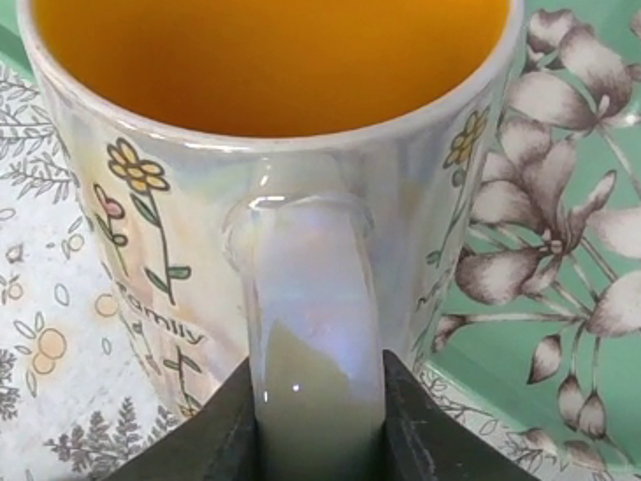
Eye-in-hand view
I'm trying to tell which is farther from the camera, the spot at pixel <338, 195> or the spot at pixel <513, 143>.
spot at pixel <513, 143>
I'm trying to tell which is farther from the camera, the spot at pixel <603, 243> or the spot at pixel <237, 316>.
spot at pixel <603, 243>
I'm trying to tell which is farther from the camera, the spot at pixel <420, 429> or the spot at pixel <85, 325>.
spot at pixel <85, 325>
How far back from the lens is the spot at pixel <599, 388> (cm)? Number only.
24.4
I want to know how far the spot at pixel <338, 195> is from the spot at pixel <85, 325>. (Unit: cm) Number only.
18.2
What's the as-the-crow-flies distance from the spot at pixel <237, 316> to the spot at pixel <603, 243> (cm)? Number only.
15.8
